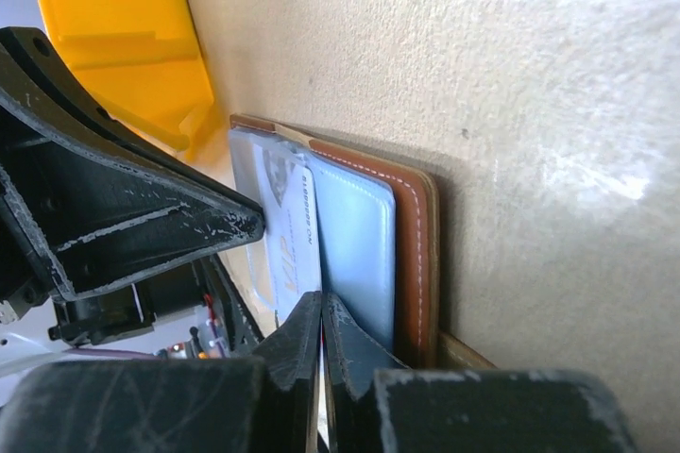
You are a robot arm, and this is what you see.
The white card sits 47mm from the gripper's fingertips.
